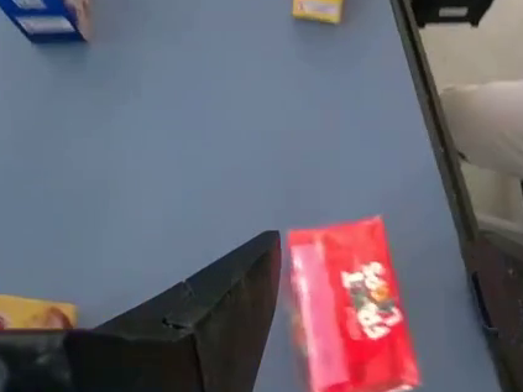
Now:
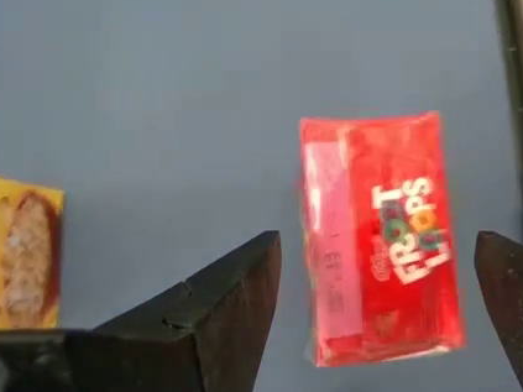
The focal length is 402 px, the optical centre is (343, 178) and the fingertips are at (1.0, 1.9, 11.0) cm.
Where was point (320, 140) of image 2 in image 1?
[302, 243]
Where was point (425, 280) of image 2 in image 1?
[387, 336]
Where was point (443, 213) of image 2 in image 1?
[393, 286]
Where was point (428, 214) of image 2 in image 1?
[383, 288]
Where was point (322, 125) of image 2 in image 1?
[303, 232]
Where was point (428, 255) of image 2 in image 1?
[387, 317]
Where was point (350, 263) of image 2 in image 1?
[332, 328]
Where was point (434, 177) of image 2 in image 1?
[384, 261]
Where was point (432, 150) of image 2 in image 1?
[380, 242]
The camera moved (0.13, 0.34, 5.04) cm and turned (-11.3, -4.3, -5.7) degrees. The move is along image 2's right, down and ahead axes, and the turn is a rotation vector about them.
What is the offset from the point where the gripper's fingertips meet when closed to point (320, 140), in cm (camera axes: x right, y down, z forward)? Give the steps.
Same point in image 1: (302, 243)
Lens distortion: small
Without the rotation = (302, 243) rotated by (11.3, 4.3, 5.7) degrees = (330, 160)
Disparity in y = 160 - 140 = 20 px
Pixels from centre = 160 - 178 = -18 px
Depth = (focal length * move down - pixels from centre * move ahead) / disparity = (402 * 0.34 - (-18) * 5.04) / 20 = (136.68 - (-90.72)) / 20 = 227.4 / 20 = 11.4 cm
Right of the camera = (x - centre x) * depth / focal length = (320 - 343) * 11.4 / 402 = -0.7 cm
Down from the camera = (y - centre y) * depth / focal length = (140 - 178) * 11.4 / 402 = -1.1 cm
From the fingertips = (right, down, depth) - fingertips = (-0.7, -1.1, 11.4) - (1.0, 1.9, 11.0) = (-1.7, -3.0, 0.4) cm
Between the fingers? no
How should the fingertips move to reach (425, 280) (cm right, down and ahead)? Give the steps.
Same point in image 1: (387, 336)
Lens distortion: small
Without the rotation = (387, 336) rotated by (11.3, 4.3, 5.7) degrees = (403, 256)
Disparity in y = 256 - 280 = -24 px
Pixels from centre = 256 - 178 = 78 px
Depth = (focal length * move down - pixels from centre * move ahead) / disparity = (402 * 0.34 - 78 * 5.04) / (-24) = (136.68 - 393.12) / (-24) = -256.44 / (-24) = 10.7 cm
Right of the camera = (x - centre x) * depth / focal length = (425 - 343) * 10.7 / 402 = 2.2 cm
Down from the camera = (y - centre y) * depth / focal length = (280 - 178) * 10.7 / 402 = 2.7 cm
From the fingertips = (right, down, depth) - fingertips = (2.2, 2.7, 10.7) - (1.0, 1.9, 11.0) = (1.2, 0.8, -0.3) cm
Between the fingers? yes
